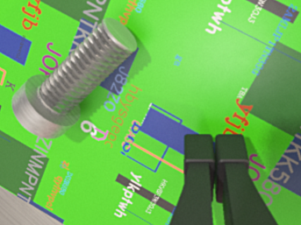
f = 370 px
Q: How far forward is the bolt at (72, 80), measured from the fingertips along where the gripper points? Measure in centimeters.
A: 0.8
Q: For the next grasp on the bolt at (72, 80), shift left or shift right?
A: left
